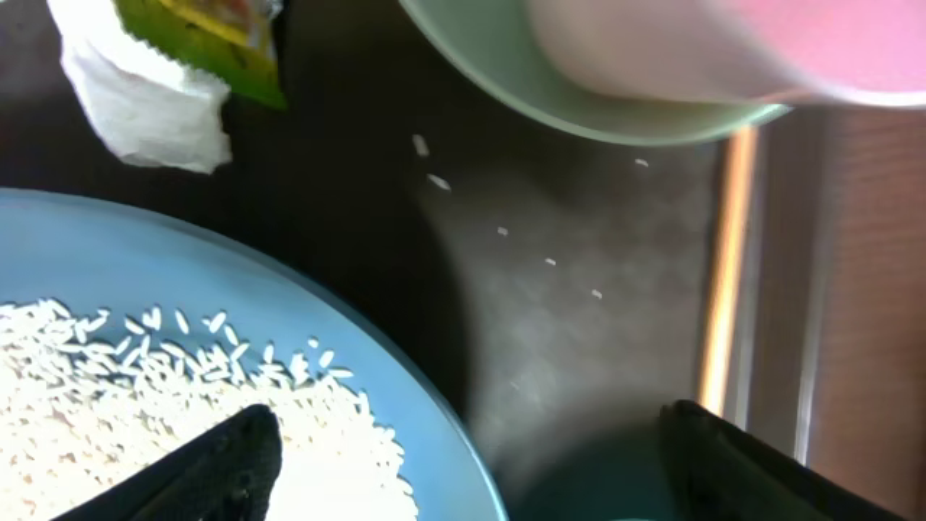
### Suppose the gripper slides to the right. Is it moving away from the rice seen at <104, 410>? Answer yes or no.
Yes

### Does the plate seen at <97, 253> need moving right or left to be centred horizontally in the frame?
right

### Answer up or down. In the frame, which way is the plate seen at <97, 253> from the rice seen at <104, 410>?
up

